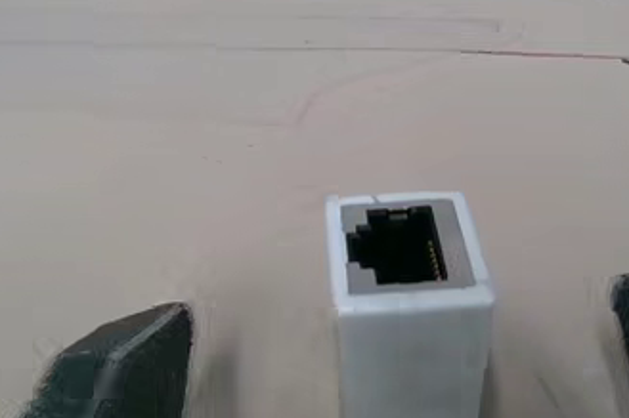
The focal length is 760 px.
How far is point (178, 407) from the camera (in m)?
0.10
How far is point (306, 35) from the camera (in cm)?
20.2
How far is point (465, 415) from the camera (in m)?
0.09
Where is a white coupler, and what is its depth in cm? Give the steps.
Position in the image: (410, 334)
Endpoints: (337, 347), (489, 338)
Apparent span = sqrt((489 - 337)^2 + (347 - 338)^2) = 152 px
Actual span: about 1.6 cm
Depth = focal length * actual span / apparent span = 760 * 1.6 / 152 = 8.0 cm
